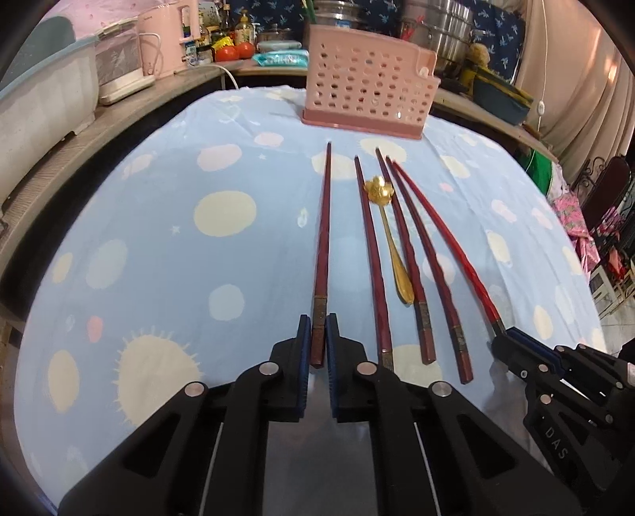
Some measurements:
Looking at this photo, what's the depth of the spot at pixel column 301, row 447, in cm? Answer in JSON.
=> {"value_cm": 9.7}
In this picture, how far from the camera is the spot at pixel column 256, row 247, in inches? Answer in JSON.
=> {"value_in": 6.6}
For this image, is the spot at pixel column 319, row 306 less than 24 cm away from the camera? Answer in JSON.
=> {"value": true}
